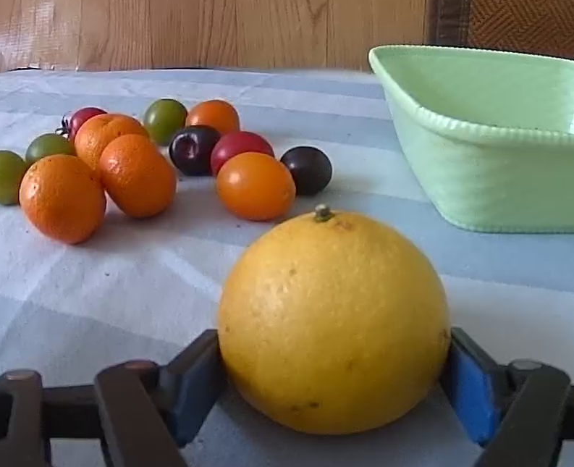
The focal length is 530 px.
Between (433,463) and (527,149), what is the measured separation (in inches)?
4.97

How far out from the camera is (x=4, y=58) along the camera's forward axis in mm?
553

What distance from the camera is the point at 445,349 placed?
0.120 meters

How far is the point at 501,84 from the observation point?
1.114ft

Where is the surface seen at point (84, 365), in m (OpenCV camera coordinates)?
(-0.068, 0.044, 0.167)

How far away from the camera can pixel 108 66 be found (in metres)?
0.538

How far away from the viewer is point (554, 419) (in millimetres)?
71

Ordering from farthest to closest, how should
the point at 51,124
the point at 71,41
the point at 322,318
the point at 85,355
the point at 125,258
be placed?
the point at 71,41 > the point at 51,124 > the point at 125,258 > the point at 85,355 > the point at 322,318

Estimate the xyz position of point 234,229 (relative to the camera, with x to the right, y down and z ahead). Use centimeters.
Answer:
(-2.3, -0.2, 23.7)

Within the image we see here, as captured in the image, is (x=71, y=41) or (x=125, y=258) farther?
(x=71, y=41)

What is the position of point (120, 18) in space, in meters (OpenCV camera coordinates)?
(-0.177, -0.221, 0.514)

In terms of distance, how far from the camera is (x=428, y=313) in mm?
113

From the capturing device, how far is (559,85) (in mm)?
334

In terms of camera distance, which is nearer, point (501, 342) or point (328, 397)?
point (328, 397)

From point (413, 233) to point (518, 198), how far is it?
49 millimetres

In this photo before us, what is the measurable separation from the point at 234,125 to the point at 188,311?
0.489 ft

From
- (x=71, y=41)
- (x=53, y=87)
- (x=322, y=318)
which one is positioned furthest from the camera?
(x=71, y=41)

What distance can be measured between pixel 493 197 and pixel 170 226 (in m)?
0.141

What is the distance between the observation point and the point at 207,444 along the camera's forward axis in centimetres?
14.3

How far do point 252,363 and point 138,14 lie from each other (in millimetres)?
490

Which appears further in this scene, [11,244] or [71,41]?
[71,41]

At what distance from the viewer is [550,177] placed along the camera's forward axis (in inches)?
8.05

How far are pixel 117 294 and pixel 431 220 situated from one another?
5.57 inches
